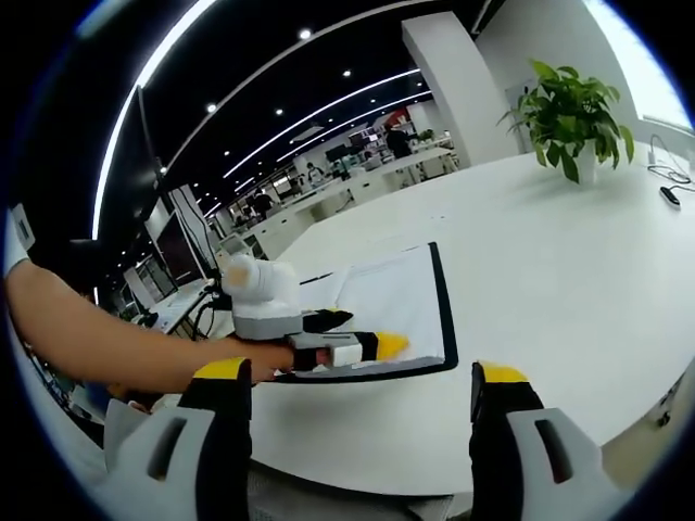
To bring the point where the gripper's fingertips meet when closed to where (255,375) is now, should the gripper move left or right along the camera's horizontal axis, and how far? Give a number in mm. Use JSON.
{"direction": "left", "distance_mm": 95}

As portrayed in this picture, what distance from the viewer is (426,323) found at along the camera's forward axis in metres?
0.279

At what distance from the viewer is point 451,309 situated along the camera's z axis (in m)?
0.294

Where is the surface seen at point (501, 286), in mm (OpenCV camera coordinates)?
(207, 29, 282)

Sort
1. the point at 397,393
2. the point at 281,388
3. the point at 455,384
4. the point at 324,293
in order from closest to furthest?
the point at 455,384 < the point at 397,393 < the point at 281,388 < the point at 324,293

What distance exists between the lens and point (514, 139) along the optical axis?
79.09 inches

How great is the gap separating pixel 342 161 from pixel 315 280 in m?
5.736

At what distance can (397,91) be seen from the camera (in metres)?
4.996

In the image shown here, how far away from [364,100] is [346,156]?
1.873 meters

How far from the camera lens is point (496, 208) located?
19.18 inches

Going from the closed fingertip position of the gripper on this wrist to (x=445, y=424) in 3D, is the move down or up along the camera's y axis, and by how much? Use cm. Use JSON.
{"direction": "down", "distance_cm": 8.7}

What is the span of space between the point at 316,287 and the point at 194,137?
4.064m

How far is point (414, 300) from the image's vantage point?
0.333 metres

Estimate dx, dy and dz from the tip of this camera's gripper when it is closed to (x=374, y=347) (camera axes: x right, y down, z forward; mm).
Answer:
(14, 23, 102)

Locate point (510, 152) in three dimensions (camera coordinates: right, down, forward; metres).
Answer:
(1.902, -1.406, 2.105)

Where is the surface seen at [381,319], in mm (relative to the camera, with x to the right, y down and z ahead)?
(36, 77, 324)

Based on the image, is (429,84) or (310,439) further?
(429,84)

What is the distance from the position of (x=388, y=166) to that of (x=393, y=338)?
9.459 ft

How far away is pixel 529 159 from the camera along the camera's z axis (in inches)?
29.87

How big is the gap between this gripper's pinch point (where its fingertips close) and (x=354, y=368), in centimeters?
15.4

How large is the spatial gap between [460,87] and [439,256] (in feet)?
8.863

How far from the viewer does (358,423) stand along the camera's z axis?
0.675 ft

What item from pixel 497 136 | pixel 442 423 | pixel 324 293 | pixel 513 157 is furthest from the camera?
pixel 497 136

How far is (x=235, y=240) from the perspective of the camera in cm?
309.5

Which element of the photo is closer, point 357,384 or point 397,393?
point 397,393

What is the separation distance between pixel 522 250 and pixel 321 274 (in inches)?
18.70

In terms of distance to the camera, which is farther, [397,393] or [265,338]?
[397,393]
